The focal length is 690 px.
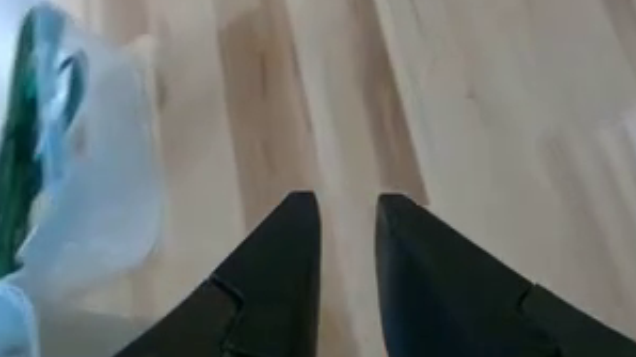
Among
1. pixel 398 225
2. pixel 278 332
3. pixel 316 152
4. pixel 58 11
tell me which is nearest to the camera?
pixel 278 332

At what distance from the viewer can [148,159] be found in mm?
366

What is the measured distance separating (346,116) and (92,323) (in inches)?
5.65

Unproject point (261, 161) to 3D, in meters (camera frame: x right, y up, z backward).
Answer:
(-0.027, 0.009, -0.331)

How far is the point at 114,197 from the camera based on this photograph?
33.5 centimetres

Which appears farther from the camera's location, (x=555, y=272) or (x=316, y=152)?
(x=316, y=152)

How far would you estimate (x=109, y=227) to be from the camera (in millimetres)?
329

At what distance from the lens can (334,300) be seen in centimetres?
29.7

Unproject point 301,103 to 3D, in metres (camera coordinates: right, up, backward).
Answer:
(-0.008, 0.036, -0.327)

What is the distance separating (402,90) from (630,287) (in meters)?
0.118

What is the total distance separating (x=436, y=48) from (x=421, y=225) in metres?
0.218

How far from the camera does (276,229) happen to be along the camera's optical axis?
9.1cm

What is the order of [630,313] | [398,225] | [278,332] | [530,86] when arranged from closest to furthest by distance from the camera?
[278,332] → [398,225] → [630,313] → [530,86]

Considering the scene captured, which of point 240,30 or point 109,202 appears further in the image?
point 240,30

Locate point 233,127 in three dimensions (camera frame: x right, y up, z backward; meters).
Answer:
(-0.042, 0.026, -0.344)

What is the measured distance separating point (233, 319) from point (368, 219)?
0.232 m

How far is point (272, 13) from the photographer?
0.348m

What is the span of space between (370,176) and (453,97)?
49 mm

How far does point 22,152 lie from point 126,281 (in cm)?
8.6

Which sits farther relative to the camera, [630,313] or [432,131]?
[432,131]

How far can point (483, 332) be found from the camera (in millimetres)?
67

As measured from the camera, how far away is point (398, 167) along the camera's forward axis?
29.6cm

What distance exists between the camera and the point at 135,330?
331 mm
